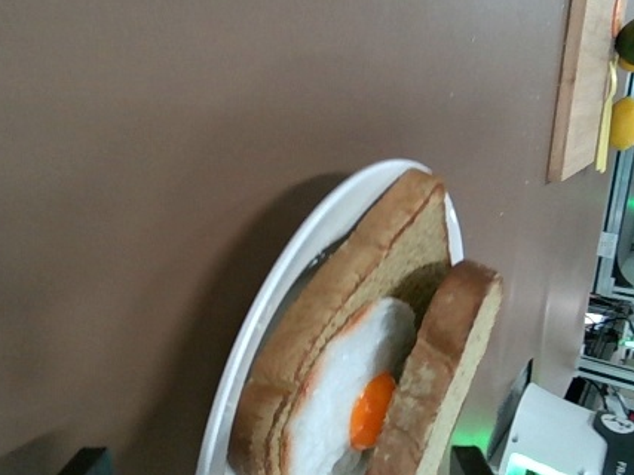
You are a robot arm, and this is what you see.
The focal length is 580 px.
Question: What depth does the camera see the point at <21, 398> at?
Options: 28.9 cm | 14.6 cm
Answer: 14.6 cm

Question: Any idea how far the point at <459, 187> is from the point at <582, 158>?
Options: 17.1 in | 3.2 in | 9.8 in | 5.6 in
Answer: 17.1 in

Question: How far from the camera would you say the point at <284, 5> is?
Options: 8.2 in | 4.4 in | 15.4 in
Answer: 8.2 in

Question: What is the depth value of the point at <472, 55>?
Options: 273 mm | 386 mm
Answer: 386 mm

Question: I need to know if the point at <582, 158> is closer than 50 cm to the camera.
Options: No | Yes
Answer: No

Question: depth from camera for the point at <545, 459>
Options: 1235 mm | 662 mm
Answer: 662 mm

